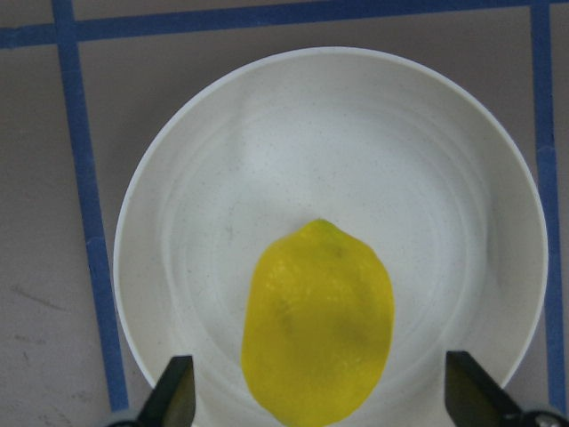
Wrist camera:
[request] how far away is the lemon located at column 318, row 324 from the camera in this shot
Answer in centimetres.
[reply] 15.1cm.
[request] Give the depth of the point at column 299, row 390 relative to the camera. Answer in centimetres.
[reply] 15.6cm.
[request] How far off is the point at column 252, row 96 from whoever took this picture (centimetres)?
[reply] 19.0cm.
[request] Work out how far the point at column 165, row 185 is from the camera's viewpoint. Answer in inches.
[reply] 7.6in.
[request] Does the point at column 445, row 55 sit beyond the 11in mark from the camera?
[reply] Nope.
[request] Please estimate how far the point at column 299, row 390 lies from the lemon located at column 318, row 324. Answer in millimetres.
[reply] 28mm.
